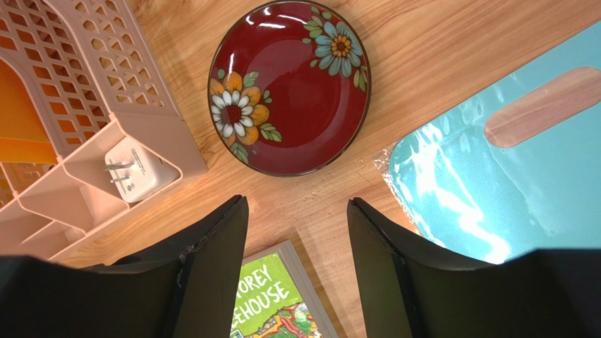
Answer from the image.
Which is closer to the tips of the gripper's fingers, the white plug or the dish rack at (75, 198)?
Answer:
The white plug
Does the dark red floral plate at (290, 79) fall outside a 10 cm radius around the gripper's fingertips?
Answer:
Yes
